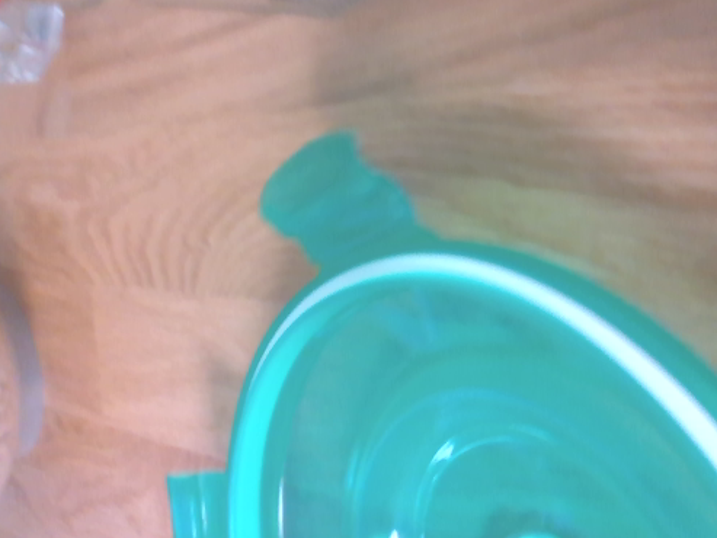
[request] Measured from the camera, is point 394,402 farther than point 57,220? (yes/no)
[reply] No
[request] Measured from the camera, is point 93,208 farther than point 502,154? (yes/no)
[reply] Yes
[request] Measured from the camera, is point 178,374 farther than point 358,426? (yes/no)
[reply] Yes
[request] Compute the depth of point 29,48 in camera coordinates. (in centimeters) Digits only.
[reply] 31.2
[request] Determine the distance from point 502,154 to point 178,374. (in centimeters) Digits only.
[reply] 14.0
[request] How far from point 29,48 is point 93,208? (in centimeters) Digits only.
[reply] 6.4
